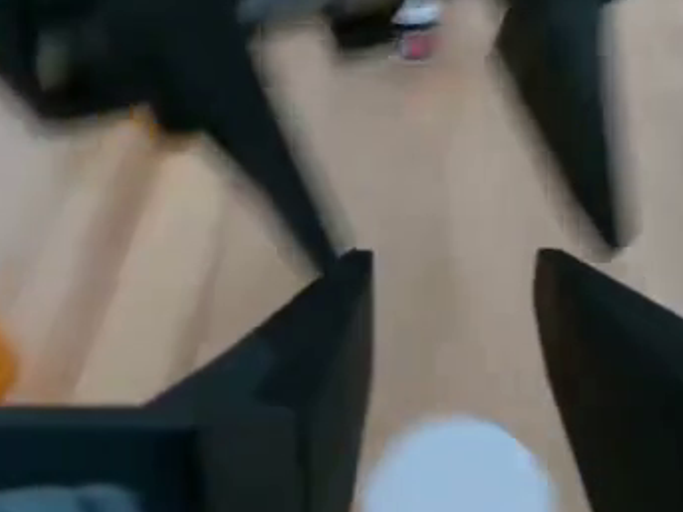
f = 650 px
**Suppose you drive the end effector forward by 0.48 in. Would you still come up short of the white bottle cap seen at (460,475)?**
Yes.

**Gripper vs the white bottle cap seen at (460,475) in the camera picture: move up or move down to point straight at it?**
down

